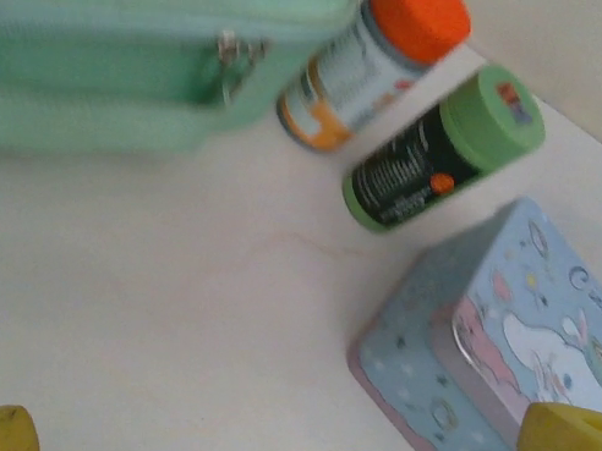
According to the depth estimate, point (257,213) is 10.6 inches from the camera.
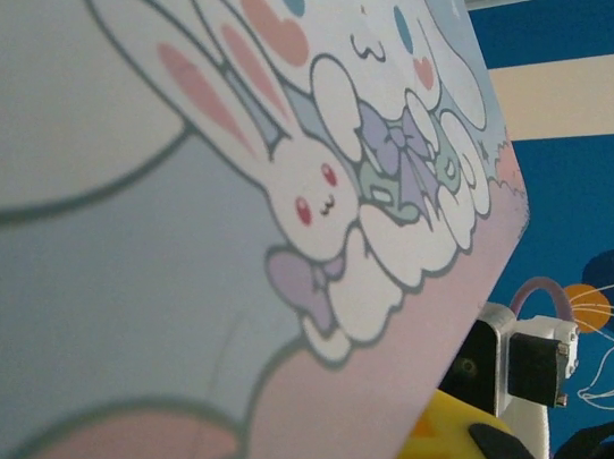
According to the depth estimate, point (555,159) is 24.3 inches from the camera.
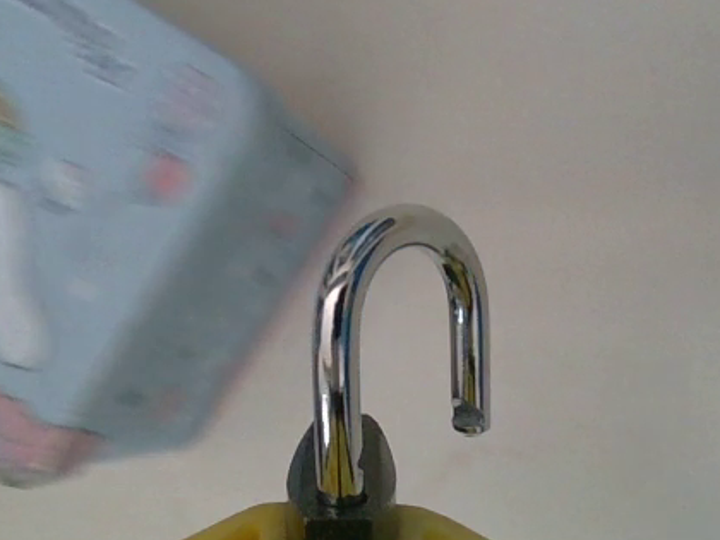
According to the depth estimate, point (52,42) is 7.4 inches from the camera.
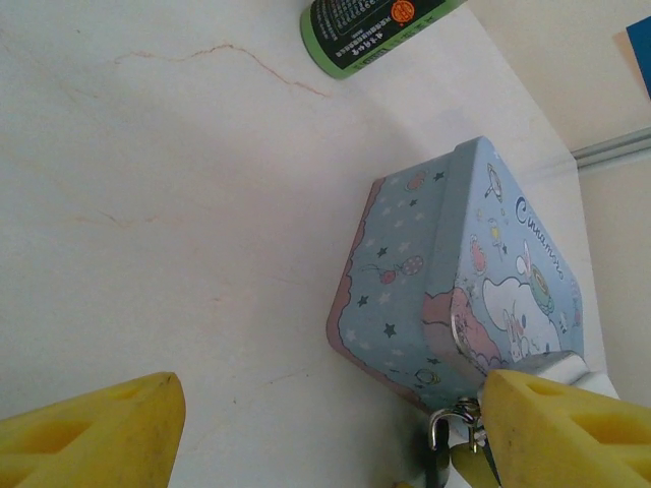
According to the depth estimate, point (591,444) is 2.4 inches from the camera.
